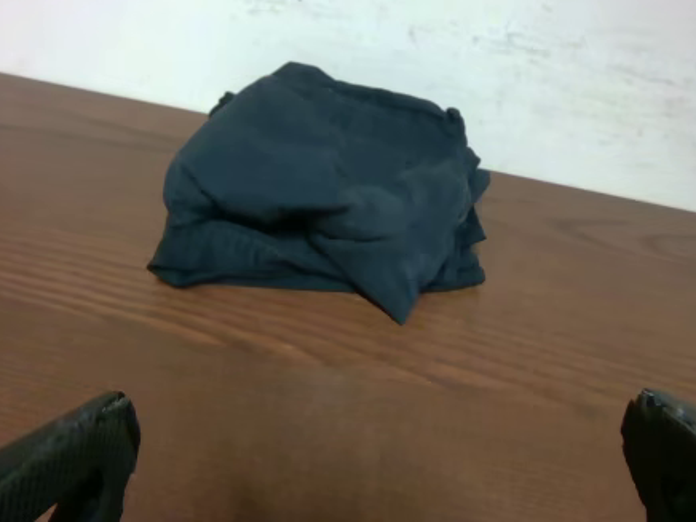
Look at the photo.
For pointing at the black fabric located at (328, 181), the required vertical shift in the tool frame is down.
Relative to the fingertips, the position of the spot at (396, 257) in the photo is higher.
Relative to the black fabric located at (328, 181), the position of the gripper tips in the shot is lower.
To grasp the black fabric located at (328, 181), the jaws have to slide left.
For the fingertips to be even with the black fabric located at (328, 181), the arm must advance 256 millimeters.
